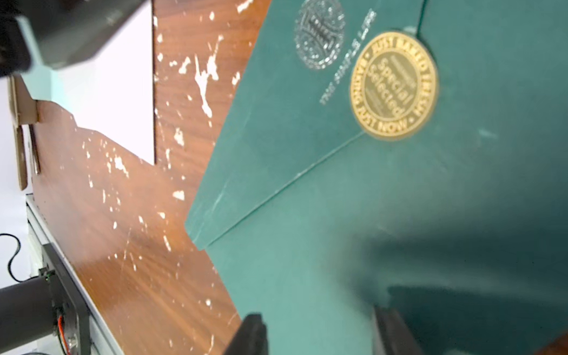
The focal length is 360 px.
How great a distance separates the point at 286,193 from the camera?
0.134m

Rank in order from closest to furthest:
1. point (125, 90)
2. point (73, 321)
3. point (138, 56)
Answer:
1. point (138, 56)
2. point (125, 90)
3. point (73, 321)

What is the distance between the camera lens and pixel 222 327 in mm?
191

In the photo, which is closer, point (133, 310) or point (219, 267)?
point (219, 267)

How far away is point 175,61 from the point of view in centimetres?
19.6

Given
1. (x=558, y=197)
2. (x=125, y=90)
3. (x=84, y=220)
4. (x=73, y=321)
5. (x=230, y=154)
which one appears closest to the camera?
(x=558, y=197)

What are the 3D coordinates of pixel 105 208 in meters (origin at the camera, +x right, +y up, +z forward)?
(-0.150, -0.022, 0.323)

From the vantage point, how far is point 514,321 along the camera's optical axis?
0.081 m

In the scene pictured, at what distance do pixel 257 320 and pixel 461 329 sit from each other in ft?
0.164

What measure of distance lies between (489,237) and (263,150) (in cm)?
8.4

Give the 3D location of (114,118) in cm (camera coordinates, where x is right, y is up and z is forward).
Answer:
(-12.6, 4.3, 27.7)

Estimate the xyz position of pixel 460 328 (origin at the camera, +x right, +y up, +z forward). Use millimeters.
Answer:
(43, -33, 90)

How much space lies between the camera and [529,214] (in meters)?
0.075

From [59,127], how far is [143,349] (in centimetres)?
28.7

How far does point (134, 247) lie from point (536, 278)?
0.259m

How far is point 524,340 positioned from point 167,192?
0.190 meters

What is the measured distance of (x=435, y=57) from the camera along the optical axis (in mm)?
84

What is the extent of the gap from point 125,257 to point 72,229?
0.568 feet

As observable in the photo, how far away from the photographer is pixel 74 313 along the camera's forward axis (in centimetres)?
41.5

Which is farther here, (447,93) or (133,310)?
(133,310)

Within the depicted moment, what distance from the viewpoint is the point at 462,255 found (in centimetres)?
8.7

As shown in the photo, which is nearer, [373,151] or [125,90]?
[373,151]

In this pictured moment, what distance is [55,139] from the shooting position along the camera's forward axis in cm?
46.3
